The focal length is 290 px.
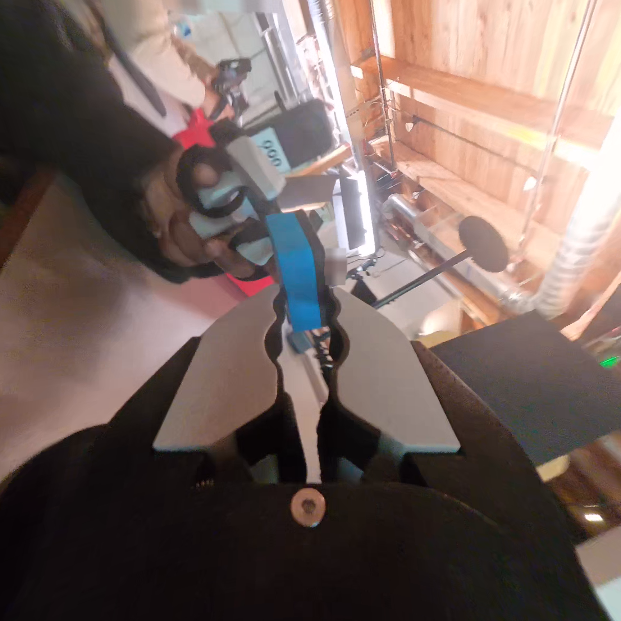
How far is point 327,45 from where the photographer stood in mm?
3932

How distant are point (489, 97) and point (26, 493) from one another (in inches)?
157.92

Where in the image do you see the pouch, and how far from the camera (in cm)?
(298, 280), 12.9 cm

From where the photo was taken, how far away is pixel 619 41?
1943mm

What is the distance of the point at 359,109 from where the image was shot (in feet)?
15.25

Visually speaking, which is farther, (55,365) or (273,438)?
(55,365)

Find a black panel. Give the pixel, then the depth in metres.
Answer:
(523, 392), 0.611 metres

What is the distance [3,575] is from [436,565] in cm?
11.9

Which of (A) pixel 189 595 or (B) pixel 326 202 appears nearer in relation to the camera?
(A) pixel 189 595

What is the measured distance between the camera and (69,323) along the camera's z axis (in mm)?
153

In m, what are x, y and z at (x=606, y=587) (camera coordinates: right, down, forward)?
(3.065, 2.864, 3.067)

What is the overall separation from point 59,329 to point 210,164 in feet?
0.40

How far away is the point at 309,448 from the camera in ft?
1.36

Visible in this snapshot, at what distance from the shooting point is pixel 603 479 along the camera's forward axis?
177.79 inches

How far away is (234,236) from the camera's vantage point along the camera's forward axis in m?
0.22

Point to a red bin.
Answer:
(250, 286)

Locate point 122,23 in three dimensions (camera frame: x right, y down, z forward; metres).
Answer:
(-0.425, -0.650, 0.643)

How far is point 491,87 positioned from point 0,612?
420.9 centimetres

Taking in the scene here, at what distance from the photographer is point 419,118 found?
4297 mm
